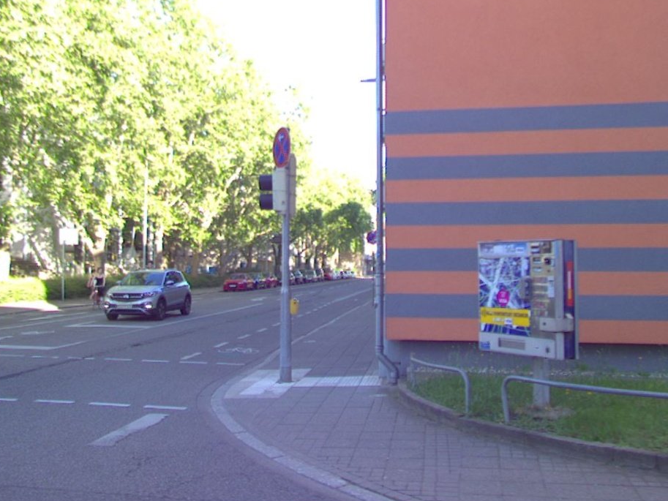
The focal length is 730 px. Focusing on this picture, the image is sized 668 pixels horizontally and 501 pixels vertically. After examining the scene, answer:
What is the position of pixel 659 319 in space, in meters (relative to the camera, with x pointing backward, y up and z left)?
(-8.78, -0.79, -3.80)

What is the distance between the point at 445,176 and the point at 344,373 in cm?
383

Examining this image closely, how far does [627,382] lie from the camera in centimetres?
819

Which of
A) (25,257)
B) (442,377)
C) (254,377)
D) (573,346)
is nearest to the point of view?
(573,346)

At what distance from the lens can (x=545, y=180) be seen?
29.7ft

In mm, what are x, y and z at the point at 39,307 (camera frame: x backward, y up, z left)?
(-33584, -2598, 13861)

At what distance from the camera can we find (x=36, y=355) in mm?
13781

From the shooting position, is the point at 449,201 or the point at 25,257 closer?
the point at 449,201

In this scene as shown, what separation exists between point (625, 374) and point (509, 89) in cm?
360

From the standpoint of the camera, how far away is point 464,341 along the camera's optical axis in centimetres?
909

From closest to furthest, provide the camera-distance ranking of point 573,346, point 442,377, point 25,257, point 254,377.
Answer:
point 573,346 < point 442,377 < point 254,377 < point 25,257

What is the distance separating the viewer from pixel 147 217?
47.2m

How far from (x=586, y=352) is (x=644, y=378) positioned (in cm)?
263

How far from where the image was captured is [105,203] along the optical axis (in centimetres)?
4660

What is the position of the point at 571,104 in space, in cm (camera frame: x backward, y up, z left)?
(-901, 171, -285)

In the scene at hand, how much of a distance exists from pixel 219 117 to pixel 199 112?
7.49 metres

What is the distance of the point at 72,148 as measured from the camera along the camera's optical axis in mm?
42003

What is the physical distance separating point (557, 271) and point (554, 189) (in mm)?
2904

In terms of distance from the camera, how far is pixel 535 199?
29.7 ft

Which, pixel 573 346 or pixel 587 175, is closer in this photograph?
pixel 573 346

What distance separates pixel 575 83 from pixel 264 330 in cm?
1367

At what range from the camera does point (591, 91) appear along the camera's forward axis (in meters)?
8.99

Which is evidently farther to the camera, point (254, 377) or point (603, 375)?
point (254, 377)
